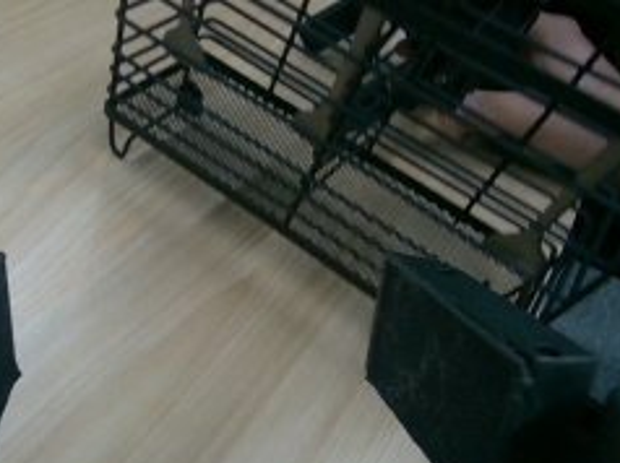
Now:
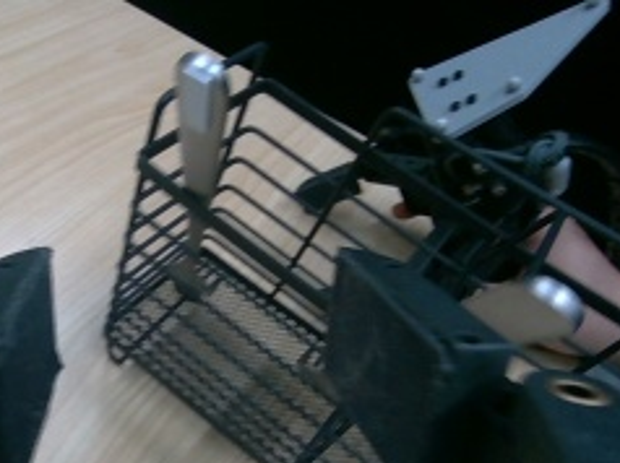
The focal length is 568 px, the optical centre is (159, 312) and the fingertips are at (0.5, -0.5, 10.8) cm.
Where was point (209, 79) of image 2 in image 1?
out of view
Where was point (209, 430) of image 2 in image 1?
[214, 207]
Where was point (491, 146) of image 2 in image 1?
out of view
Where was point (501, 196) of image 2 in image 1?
out of view
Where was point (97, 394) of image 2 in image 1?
[100, 179]
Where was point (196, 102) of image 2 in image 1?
out of view
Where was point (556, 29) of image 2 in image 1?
out of view
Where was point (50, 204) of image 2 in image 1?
[55, 35]
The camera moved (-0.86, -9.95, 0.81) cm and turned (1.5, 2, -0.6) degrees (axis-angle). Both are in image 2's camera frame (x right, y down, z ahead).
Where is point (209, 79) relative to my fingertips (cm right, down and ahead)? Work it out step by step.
Match in image 1: out of view, so can't triangulate
Depth by eye ≈ 11.7 cm
Right of the camera = (x − centre x) × depth / focal length = (209 − 159) × 11.7 / 568 = 1.0 cm
Down from the camera = (y − centre y) × depth / focal length = (79 − 312) × 11.7 / 568 = -4.8 cm
Offset = (right, down, depth) − fingertips = (1.0, -4.8, 11.7) − (0.5, -0.5, 10.8) = (0.5, -4.3, 0.9) cm
Between the fingers? no
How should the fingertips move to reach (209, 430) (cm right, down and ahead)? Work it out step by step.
Match in image 1: (214, 207)
Lens distortion: small
Corrected for the turn = (214, 207) rotated by (-1.5, -2, 0.6) degrees = (195, 223)
Shift in y = 223 − 430 = -207 px
Pixels from centre = 223 − 312 = -89 px
Depth = (focal length × move down − pixels from centre × move ahead) / shift = (568 × (-9.95) − (-89) × 0.81) / (-207) = (-5651.6 − (-72.09)) / (-207) = -5579.51 / (-207) = 27.0 cm
Right of the camera = (x − centre x) × depth / focal length = (209 − 159) × 27.0 / 568 = 2.4 cm
Down from the camera = (y − centre y) × depth / focal length = (430 − 312) × 27.0 / 568 = 5.6 cm
Offset = (right, down, depth) − fingertips = (2.4, 5.6, 27.0) − (0.5, -0.5, 10.8) = (1.9, 6.1, 16.2) cm
Between the fingers? no
